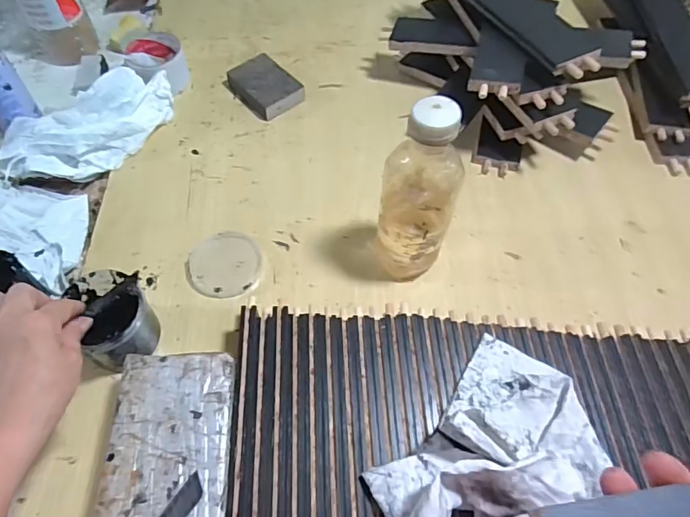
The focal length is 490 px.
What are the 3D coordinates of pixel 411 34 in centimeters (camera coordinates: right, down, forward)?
(8.8, -30.1, 66.4)

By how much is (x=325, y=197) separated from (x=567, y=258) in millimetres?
288

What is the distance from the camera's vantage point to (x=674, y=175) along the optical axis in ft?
2.125

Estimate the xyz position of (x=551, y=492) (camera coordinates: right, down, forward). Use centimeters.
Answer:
(13.4, 15.4, 33.3)

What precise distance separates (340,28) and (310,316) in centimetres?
54.6

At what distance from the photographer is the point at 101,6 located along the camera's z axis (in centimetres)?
83.9

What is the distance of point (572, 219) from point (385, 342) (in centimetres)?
30.4

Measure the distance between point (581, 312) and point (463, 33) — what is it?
386 millimetres

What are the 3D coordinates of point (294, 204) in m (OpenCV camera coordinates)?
(-0.064, -0.068, 0.608)

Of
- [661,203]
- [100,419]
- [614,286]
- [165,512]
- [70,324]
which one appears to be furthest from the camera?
[661,203]

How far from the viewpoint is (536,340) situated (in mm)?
466

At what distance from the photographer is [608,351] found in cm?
46.7

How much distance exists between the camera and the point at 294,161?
640 mm

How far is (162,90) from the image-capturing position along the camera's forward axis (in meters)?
0.642

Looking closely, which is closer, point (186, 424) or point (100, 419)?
point (186, 424)

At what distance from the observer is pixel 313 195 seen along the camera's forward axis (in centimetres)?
61.4

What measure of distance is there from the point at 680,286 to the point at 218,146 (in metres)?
0.571

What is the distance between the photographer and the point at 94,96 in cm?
62.6

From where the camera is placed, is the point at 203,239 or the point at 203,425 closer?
the point at 203,425

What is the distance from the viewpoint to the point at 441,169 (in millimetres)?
426

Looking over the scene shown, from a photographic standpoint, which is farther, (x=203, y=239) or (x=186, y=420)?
(x=203, y=239)

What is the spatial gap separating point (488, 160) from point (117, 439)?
0.528 metres

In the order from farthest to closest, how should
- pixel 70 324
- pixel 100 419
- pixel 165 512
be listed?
pixel 100 419 → pixel 70 324 → pixel 165 512
